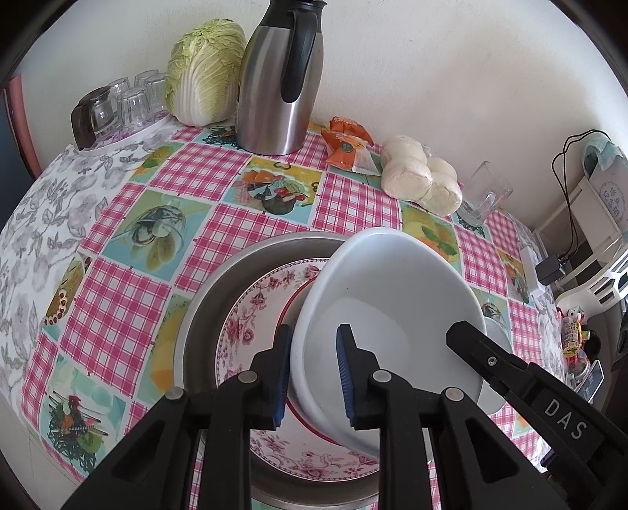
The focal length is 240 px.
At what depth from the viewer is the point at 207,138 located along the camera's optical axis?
35.4 cm

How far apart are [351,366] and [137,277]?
0.800 ft

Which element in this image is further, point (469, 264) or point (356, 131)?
point (356, 131)

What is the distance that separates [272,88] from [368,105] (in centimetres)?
25.8

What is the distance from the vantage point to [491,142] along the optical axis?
0.401 m

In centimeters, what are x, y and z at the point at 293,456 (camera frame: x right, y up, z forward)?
(-1.4, -13.3, 13.3)

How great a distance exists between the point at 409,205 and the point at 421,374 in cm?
29.9

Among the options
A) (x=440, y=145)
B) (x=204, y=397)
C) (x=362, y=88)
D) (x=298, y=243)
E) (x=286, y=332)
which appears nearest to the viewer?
(x=204, y=397)

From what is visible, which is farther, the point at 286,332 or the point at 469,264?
the point at 469,264

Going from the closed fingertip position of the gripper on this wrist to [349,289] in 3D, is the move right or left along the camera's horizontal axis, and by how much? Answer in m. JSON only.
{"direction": "right", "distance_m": 0.025}

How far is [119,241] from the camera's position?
22.5cm

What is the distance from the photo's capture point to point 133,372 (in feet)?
0.548

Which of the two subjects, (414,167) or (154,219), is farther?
(414,167)

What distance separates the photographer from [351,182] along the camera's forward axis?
0.362 metres

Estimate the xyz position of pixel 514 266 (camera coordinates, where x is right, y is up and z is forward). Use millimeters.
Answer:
(436, 7, 385)

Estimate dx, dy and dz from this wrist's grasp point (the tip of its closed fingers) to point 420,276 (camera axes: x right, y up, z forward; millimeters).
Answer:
(69, 31, 13)

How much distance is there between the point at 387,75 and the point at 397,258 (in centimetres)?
45.3

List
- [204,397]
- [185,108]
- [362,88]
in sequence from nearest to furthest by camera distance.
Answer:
1. [204,397]
2. [185,108]
3. [362,88]

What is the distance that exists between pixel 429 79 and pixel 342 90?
0.624ft

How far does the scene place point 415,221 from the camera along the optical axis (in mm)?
350

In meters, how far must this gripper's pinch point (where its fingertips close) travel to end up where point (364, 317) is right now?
0.049

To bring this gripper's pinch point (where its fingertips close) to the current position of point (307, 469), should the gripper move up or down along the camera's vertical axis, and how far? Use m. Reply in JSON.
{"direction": "down", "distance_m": 0.103}

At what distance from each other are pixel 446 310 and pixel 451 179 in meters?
0.289

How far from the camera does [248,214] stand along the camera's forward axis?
0.937 ft

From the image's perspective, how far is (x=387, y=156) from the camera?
355 mm

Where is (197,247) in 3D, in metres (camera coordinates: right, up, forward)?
(-0.129, 0.025, 0.249)

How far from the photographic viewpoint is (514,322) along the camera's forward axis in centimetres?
30.7
